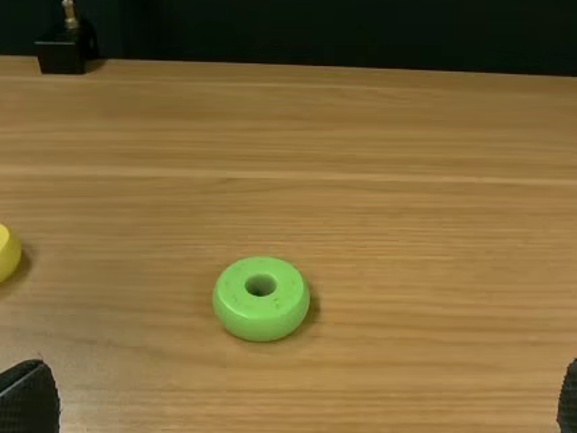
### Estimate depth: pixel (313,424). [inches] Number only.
9.8

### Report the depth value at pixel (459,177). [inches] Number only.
16.4

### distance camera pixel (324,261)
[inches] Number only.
13.3

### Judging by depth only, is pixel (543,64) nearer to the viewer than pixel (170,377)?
No

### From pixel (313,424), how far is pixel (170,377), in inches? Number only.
3.0

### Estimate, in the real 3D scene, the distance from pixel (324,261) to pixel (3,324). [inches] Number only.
7.4

